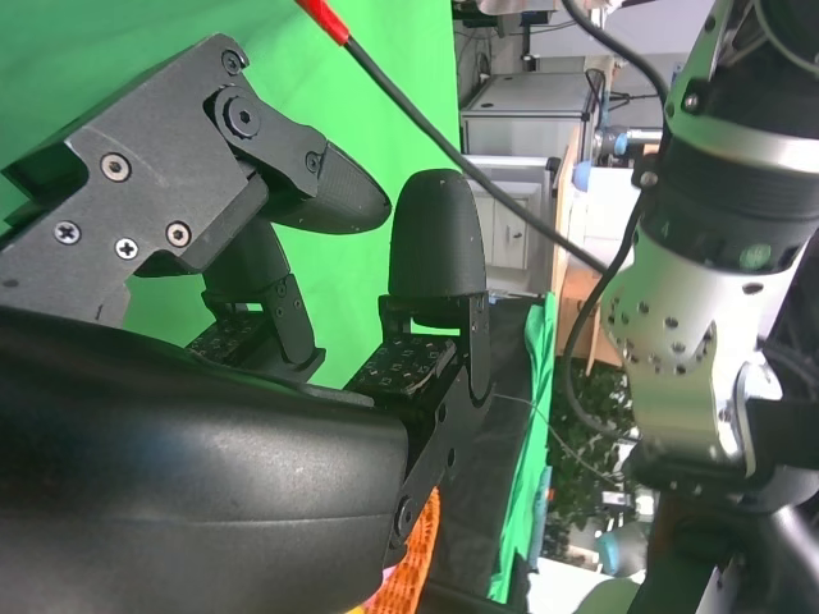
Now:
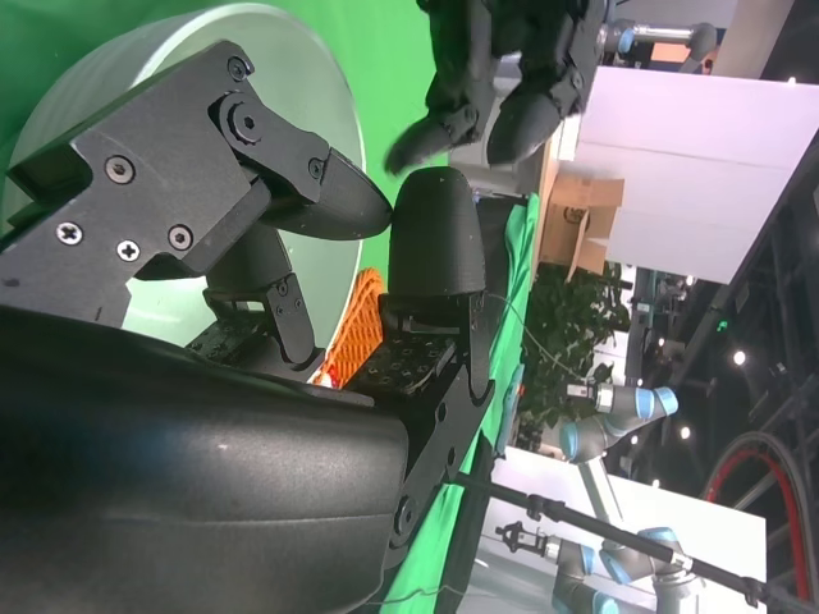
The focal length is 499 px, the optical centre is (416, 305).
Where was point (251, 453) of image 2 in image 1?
on the gripper
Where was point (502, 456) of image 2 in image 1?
[534, 570]
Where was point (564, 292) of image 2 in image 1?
[582, 382]
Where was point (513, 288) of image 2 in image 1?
[538, 390]
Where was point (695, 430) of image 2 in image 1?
hidden
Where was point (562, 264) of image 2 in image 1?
[579, 356]
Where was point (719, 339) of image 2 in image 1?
hidden
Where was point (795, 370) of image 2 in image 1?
out of view
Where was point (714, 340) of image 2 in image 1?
hidden
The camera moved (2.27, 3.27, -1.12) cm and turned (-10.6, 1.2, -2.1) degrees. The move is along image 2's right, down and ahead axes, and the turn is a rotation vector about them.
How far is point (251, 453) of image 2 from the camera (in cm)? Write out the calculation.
In image 1: it moves with the camera, so can't triangulate
Estimated depth ≈ 8.0 cm
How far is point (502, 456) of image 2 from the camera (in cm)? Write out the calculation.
In image 1: (534, 570)
Lens distortion: small
Without the rotation = (534, 570) rotated by (10.6, -1.2, 2.1) degrees = (507, 464)
Disparity in y = 464 - 456 = 8 px, too small to triangulate
Estimated depth ≈ 197.9 cm
